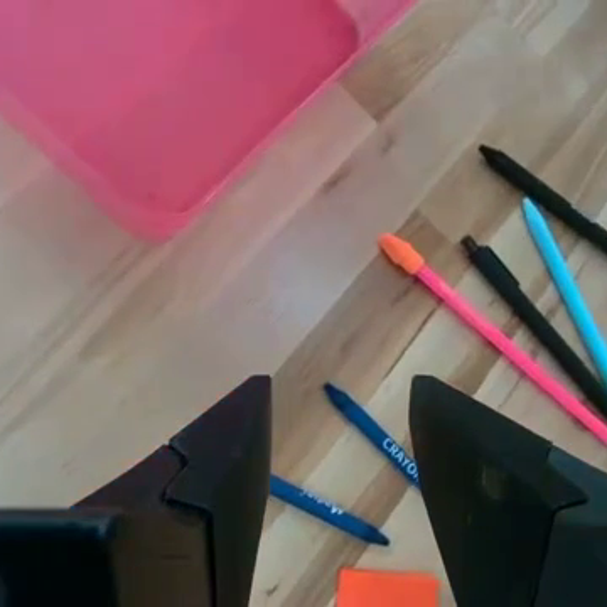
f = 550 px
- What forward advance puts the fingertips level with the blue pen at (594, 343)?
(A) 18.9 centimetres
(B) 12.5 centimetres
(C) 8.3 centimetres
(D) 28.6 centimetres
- A
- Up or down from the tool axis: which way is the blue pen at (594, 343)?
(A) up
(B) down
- B
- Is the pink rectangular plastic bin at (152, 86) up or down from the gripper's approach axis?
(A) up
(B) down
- A
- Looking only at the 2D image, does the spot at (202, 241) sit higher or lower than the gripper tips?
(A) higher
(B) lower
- A
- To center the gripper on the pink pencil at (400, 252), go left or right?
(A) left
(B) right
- B
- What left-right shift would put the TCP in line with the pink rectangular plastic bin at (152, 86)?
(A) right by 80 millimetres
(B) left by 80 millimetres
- B
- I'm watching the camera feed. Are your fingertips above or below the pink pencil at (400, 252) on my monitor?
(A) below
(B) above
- A
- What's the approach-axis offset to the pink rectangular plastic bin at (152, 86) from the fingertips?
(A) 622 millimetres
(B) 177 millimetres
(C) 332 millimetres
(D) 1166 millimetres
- B
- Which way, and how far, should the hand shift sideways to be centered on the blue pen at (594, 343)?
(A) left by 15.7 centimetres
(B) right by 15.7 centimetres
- B
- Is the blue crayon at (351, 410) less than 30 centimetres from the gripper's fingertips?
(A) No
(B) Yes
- B
